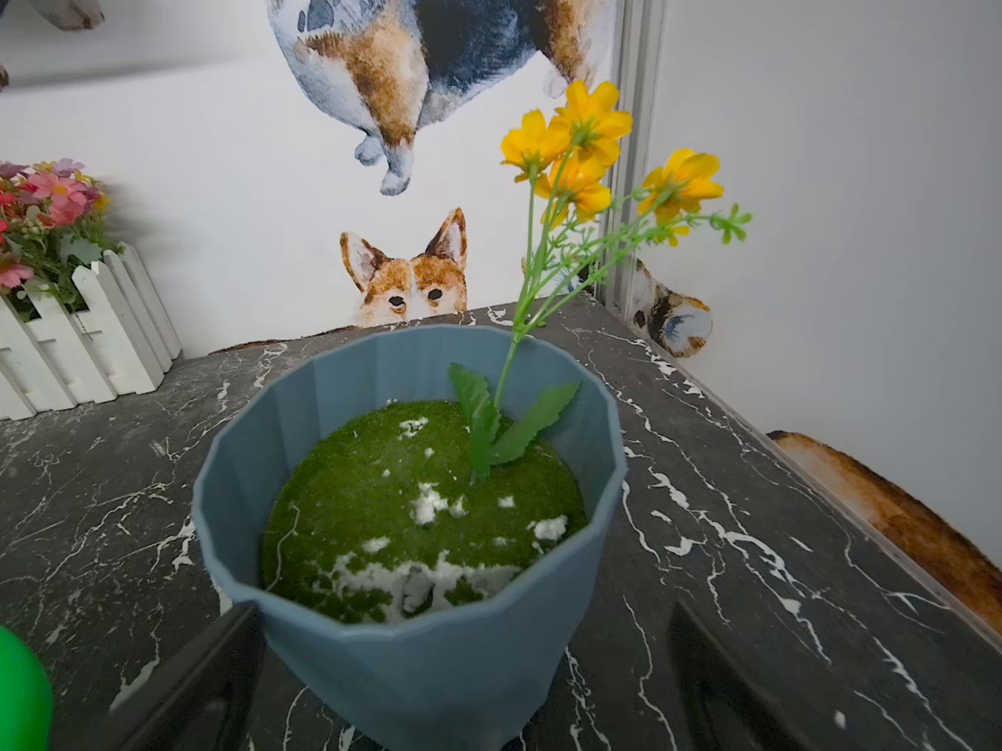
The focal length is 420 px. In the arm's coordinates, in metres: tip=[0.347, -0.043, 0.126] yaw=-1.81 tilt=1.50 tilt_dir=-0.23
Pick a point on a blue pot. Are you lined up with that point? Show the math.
Blue pot: pixel (423, 651)
Where the gripper would land if lowered straight down: (472, 642)
Gap right in the image ≈ -0.013 m
Gap up in the image ≈ 0.001 m
Image right, in the arm's axes = (cos(yaw), sin(yaw)) = (cos(-1.81), sin(-1.81)) = (-0.237, -0.972)
Image up, in the arm's axes = (-sin(yaw), cos(yaw)) = (0.972, -0.237)
Move = gap right × image right + gap up × image up = -0.013 × (-0.237, -0.972) + 0.001 × (0.972, -0.237) = (0.004, 0.012) m
Target = tip + move = (0.347, -0.043) + (0.004, 0.012) = (0.351, -0.031) m
Length of the move = √(0.004² + 0.012²) = 0.013 m
Lined up (within 0.02 m)? 0.013 < 0.02, so yes
